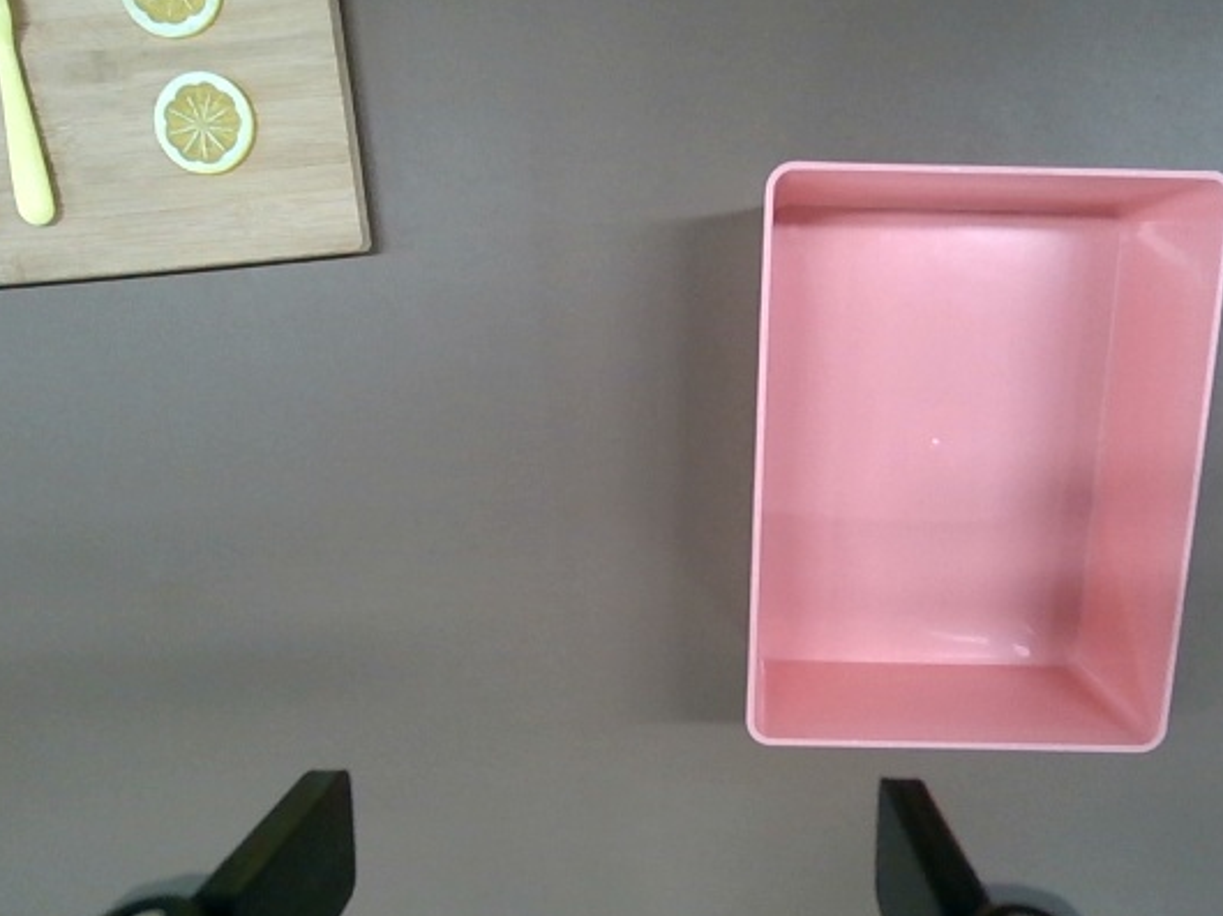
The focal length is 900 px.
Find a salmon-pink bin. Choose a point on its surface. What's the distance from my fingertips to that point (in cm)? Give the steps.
Where the fingertips would meet: pixel (623, 794), depth ~ 16.4 cm
Salmon-pink bin: pixel (986, 338), depth ~ 56.3 cm
Ahead = object depth - fingertip depth = 56.3 - 16.4 = 39.9 cm
Right of the fingertips ~ 20.3 cm
Down from the fingertips ~ -14.3 cm
Total distance = sqrt(ahead**2 + right**2 + down**2) = sqrt(39.9**2 + 20.3**2 + (-14.3)**2) = 47.0 cm
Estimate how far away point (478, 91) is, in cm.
54.2
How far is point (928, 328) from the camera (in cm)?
56.3
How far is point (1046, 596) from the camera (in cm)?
59.4
